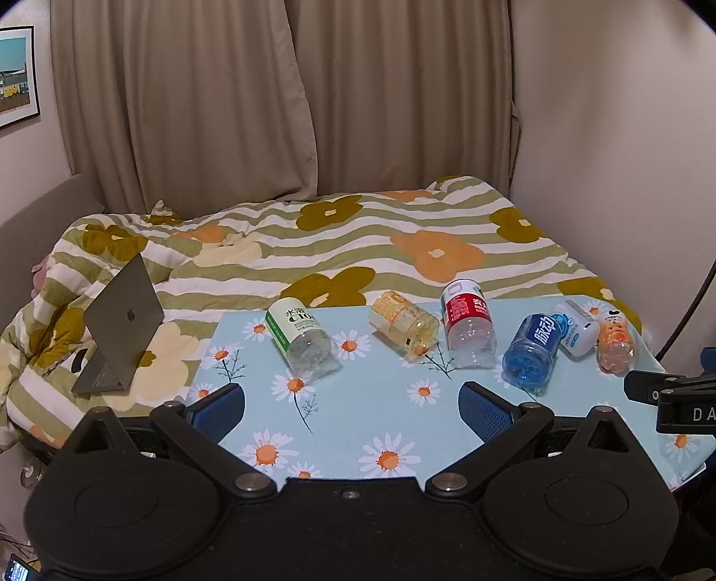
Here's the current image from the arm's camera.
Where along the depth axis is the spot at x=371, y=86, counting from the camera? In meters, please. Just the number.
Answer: 1.149
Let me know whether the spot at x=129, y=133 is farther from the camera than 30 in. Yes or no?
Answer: yes
